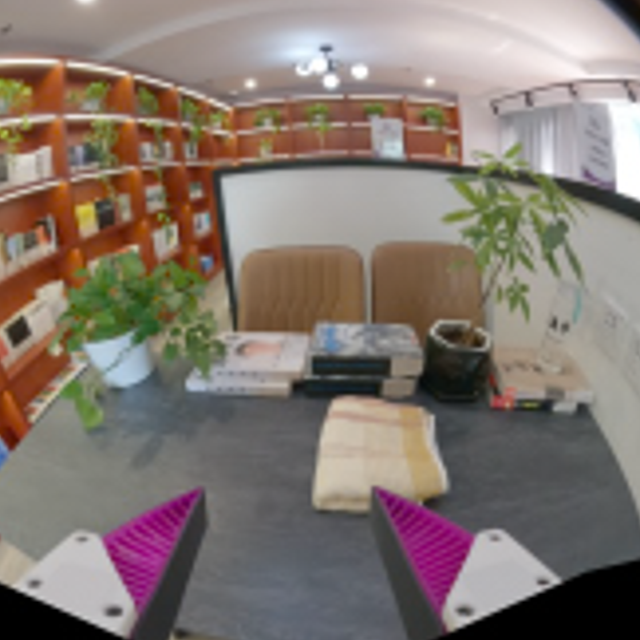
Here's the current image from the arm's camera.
* **pixel column 294, row 483 depth from viewpoint (centimeters):** 45.1
* **pixel column 246, row 547 depth from viewpoint (centimeters):** 35.4
* **pixel column 353, row 258 depth from viewpoint (centimeters):** 108.1
* **pixel column 120, row 353 depth from viewpoint (centimeters):** 62.9
